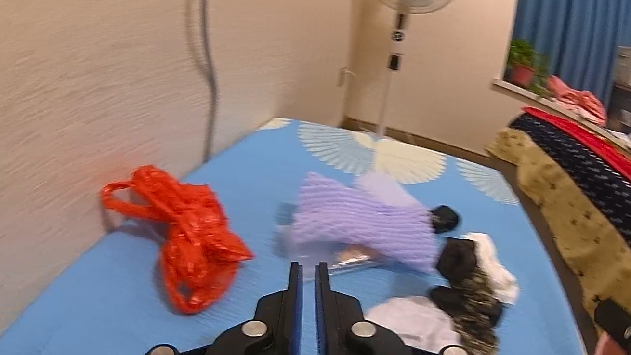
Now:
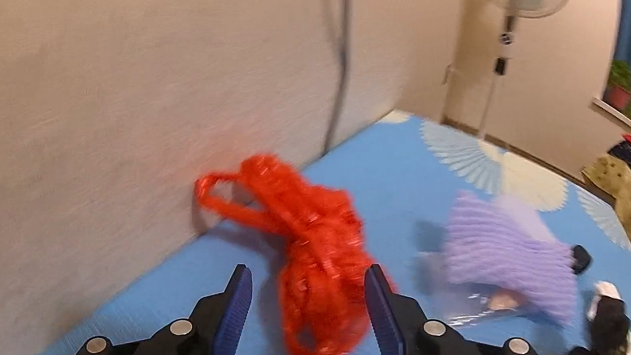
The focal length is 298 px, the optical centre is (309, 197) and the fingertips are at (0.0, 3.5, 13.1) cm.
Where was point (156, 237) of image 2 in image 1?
[77, 235]
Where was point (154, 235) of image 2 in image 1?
[76, 233]
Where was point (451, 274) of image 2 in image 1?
[295, 236]
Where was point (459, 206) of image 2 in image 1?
[307, 185]
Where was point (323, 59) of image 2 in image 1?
[192, 84]
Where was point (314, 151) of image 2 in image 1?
[196, 161]
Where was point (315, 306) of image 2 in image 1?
[185, 266]
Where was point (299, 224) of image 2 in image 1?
[172, 211]
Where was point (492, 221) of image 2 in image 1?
[336, 193]
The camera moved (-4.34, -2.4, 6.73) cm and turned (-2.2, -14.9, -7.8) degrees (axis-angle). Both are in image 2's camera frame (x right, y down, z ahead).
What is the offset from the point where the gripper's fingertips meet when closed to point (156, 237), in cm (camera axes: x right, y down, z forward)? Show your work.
Match in image 1: (77, 235)
Lens distortion: large, but it mostly cancels out here
Corrected for the turn = (77, 235) rotated by (2.2, 14.9, 7.8) degrees = (181, 196)
Shift in y = 196 − 237 = -41 px
Pixels from centre = 196 − 197 = -1 px
Depth = (focal length × move down − pixels from centre × move ahead) / shift = (298 × (-2.4) − (-1) × 6.73) / (-41) = (-715.2 − (-6.73)) / (-41) = -708.47 / (-41) = 17.3 cm
Right of the camera ≈ -9.9 cm
Down from the camera ≈ 2.6 cm
Offset = (right, down, depth) − fingertips = (-9.9, 2.6, 17.3) − (0.0, 3.5, 13.1) = (-9.9, -0.9, 4.2) cm
Is that point where the fingertips would close? no
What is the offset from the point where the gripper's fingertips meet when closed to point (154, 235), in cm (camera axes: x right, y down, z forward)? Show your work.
Match in image 1: (76, 233)
Lens distortion: too large to triangulate
Depth by eye ≈ 16.2 cm
Right of the camera ≈ -9.3 cm
Down from the camera ≈ 2.3 cm
Offset = (right, down, depth) − fingertips = (-9.3, 2.3, 16.2) − (0.0, 3.5, 13.1) = (-9.3, -1.2, 3.1) cm
Is that point where the fingertips would close? no
